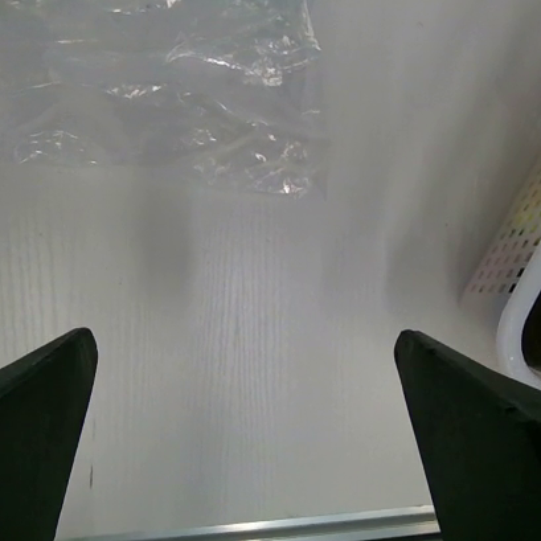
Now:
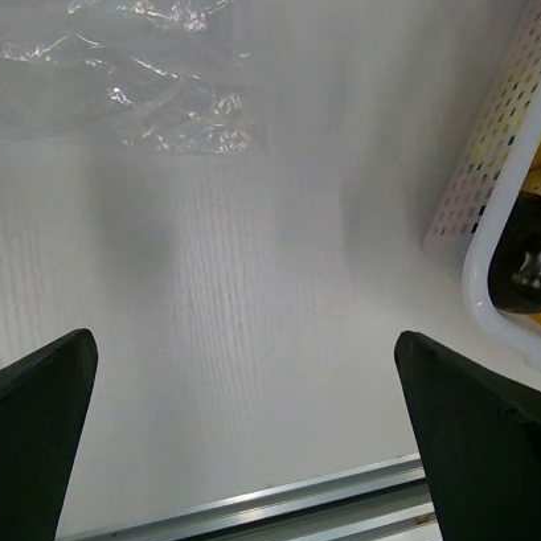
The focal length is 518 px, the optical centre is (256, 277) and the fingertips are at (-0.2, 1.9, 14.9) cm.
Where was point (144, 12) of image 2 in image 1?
[230, 66]
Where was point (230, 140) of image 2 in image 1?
[293, 185]
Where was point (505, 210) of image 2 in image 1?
out of view
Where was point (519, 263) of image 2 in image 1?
out of view
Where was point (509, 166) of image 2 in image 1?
out of view
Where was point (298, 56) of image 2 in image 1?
[362, 116]
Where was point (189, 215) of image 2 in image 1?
[245, 248]
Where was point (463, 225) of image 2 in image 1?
[501, 285]
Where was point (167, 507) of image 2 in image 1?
[190, 523]
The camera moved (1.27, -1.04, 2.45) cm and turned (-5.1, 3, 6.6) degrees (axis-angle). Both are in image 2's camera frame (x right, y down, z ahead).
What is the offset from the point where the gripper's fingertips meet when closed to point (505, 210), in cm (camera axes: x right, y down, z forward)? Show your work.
Match in image 1: out of view, so can't triangulate
Depth by eye ≈ 25.0 cm
Right of the camera ≈ 12.2 cm
Down from the camera ≈ -3.2 cm
From the fingertips = (right, down, depth) − fingertips = (12.2, -3.2, 25.0) − (-0.2, 1.9, 14.9) = (12.4, -5.1, 10.1) cm
Between the fingers? no
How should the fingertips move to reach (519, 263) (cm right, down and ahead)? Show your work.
Match in image 1: out of view, so can't triangulate
Depth by eye ≈ 26.4 cm
Right of the camera ≈ 13.6 cm
Down from the camera ≈ -0.7 cm
From the fingertips = (right, down, depth) − fingertips = (13.6, -0.7, 26.4) − (-0.2, 1.9, 14.9) = (13.8, -2.6, 11.5) cm
Between the fingers? no
